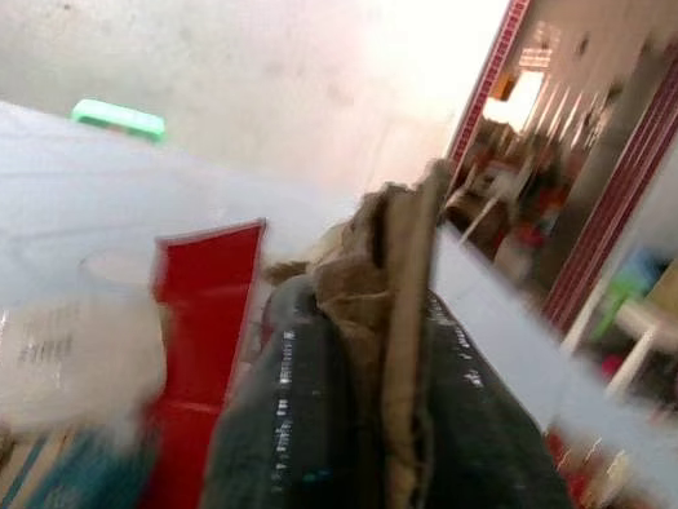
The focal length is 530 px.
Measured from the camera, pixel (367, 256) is 8.4cm away.
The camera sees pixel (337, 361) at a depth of 6.7cm.
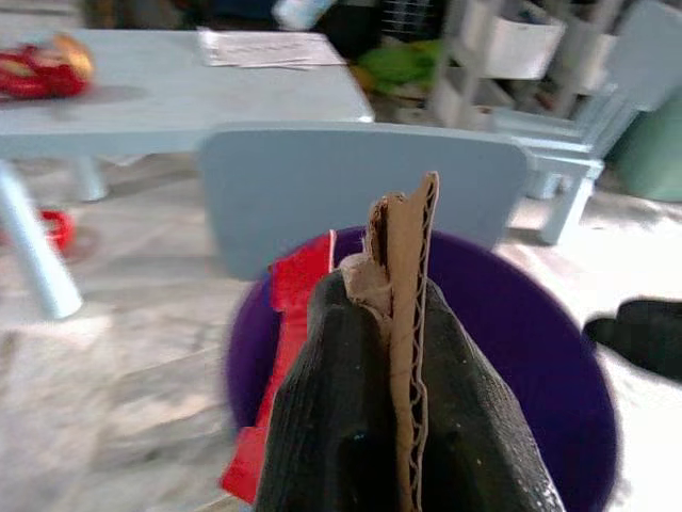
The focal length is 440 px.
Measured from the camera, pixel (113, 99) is 80.8cm away.
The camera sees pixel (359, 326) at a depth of 6.7cm.
